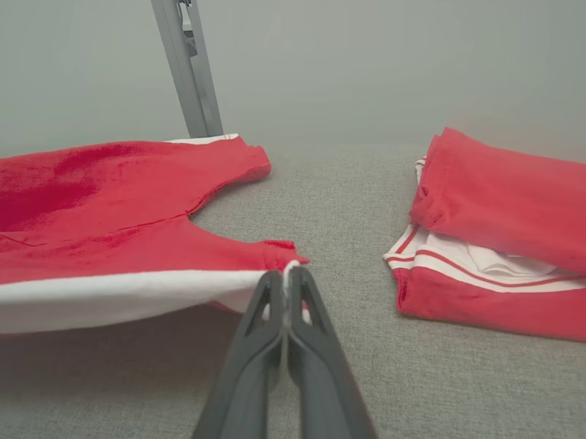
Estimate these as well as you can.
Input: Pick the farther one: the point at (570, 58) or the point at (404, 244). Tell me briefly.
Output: The point at (570, 58), by depth.
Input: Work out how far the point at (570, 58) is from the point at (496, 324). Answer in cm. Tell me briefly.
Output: I get 55.2 centimeters.
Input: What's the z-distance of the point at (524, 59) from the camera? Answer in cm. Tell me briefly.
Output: Estimated at 56.6 centimeters.
